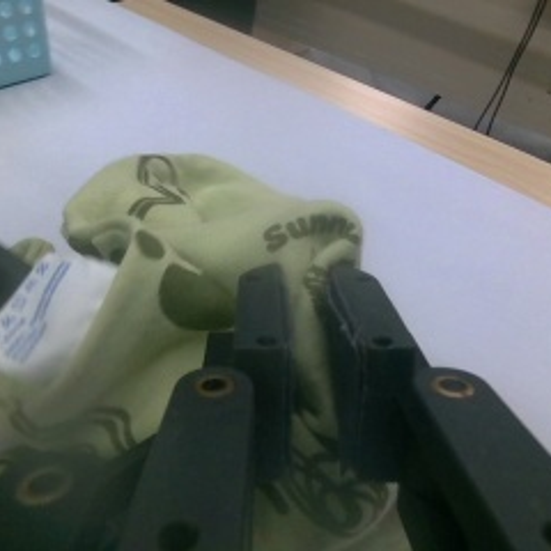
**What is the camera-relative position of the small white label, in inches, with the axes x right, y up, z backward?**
[-1.9, -0.6, -4.0]

